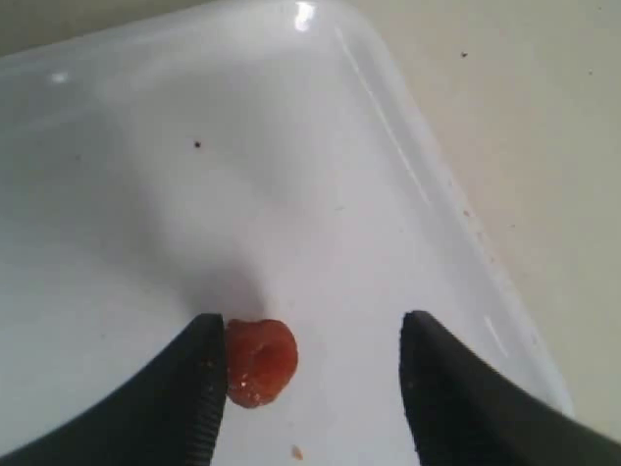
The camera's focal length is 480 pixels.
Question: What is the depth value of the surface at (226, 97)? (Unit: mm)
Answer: Around 163 mm.

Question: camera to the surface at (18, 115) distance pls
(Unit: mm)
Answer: About 141 mm.

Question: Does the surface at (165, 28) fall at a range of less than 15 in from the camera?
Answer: yes

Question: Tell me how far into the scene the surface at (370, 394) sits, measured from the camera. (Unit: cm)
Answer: Roughly 16.0 cm.

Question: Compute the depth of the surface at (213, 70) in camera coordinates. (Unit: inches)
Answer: About 6.4 in.

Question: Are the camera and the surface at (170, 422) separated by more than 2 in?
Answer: yes

